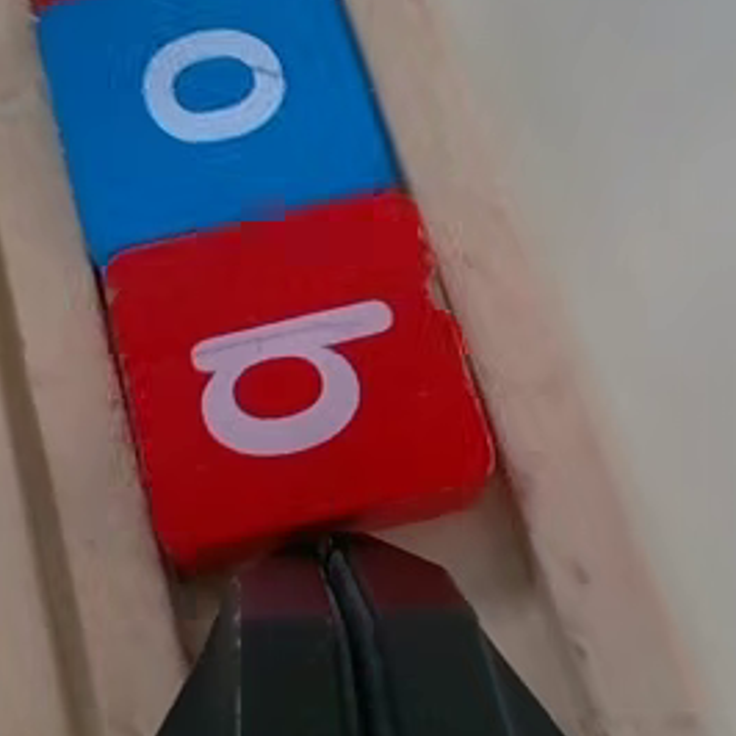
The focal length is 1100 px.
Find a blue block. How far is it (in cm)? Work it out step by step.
Location: (214, 106)
Endpoints: (63, 142), (358, 56)
Size in pixels = √((358 - 63)² + (142 - 56)²) = 307 px
Physical size ≈ 3.0 cm
Depth = focal length · physical size / size in pixels = 1100 · 3.0 / 307 = 10.7 cm
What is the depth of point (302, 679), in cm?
6.9
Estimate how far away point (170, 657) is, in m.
0.096
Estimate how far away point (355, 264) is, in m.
0.101
